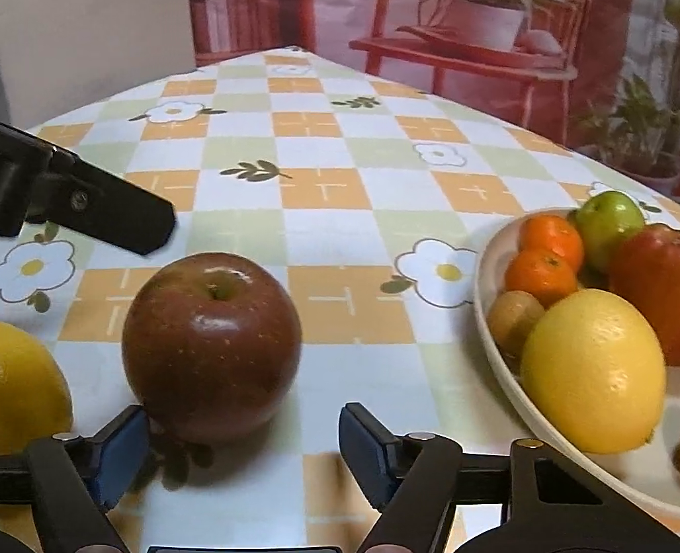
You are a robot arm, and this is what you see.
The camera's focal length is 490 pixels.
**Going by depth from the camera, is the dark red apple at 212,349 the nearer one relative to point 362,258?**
yes

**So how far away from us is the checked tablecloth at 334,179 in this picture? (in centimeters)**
around 32.9 cm

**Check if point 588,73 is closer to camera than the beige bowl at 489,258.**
no

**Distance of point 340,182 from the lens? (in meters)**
around 0.327 m

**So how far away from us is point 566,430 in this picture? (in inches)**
around 6.1 in

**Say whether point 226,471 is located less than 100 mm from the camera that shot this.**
no

